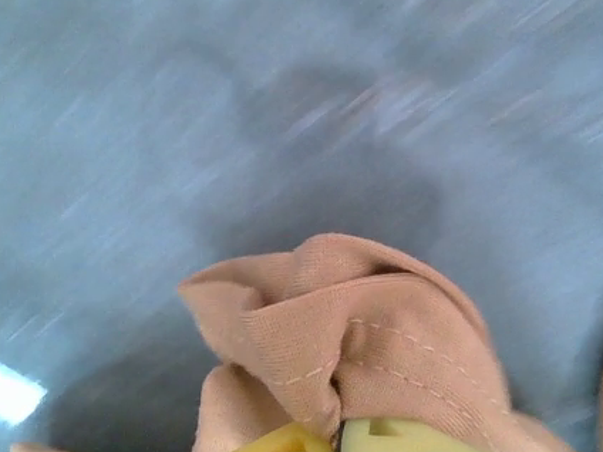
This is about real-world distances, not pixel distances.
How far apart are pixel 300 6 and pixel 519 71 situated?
48 millimetres

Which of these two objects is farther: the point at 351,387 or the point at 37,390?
the point at 37,390

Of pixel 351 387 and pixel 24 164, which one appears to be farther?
pixel 24 164

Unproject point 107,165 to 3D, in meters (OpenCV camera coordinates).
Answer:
(-0.041, -0.013, 0.121)

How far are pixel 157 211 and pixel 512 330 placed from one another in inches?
3.34

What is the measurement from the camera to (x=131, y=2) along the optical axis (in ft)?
0.378

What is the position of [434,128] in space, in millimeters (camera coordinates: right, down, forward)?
(29, -21, 119)

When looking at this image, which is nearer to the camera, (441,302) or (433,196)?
(441,302)

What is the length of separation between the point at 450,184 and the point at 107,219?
0.075 meters

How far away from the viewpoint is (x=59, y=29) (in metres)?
0.116

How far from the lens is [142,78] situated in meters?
0.118

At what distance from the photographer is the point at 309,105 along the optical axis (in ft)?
0.389

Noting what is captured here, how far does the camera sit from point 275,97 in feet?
0.388

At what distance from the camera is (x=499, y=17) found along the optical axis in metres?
0.115

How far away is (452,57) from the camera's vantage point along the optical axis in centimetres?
11.6

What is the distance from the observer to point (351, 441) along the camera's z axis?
0.072m

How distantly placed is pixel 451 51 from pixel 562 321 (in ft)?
0.219

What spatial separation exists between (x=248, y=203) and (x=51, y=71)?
49 mm

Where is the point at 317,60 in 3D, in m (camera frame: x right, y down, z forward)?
(0.004, -0.035, 0.117)

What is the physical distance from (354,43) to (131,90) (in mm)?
48

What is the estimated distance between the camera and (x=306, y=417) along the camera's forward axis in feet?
0.258
